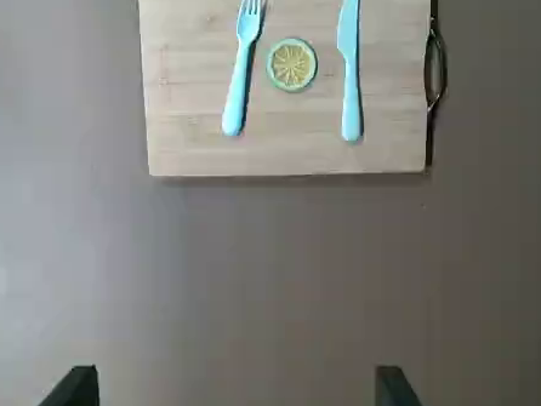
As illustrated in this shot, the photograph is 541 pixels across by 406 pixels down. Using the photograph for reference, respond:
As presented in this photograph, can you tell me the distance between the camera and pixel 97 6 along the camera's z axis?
547 millimetres

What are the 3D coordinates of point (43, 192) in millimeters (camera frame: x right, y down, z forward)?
(-285, -14, 584)

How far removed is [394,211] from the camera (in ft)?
1.928

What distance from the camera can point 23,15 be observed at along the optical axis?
1.801ft

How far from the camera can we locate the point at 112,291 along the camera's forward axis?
0.605 m

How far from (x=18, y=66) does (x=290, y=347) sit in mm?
487

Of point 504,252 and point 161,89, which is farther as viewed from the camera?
point 504,252

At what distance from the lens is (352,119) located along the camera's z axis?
560 mm

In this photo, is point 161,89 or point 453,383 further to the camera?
point 453,383

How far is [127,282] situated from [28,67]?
290 millimetres

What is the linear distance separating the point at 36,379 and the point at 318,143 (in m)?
0.489

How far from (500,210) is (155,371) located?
0.492 meters

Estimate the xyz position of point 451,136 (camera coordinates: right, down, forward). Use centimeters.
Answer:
(22.1, -8.1, 57.2)

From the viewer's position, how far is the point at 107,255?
0.597 m

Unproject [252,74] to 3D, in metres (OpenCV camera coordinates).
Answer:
(-0.021, -0.151, 0.550)

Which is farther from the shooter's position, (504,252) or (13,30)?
(504,252)

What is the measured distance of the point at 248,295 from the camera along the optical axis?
0.606 meters

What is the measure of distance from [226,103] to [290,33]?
0.110m

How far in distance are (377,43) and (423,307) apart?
336 mm

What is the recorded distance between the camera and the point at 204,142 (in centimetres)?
56.3

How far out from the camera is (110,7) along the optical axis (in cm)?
54.7
